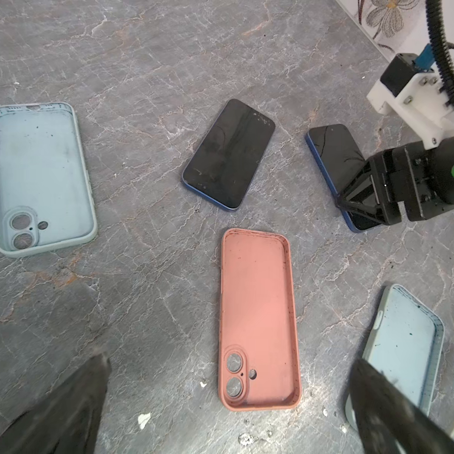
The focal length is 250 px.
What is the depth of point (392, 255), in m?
0.32
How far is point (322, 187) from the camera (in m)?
0.33
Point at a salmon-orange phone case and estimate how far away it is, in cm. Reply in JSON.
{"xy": [258, 377], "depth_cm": 22.5}
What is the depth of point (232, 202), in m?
0.28
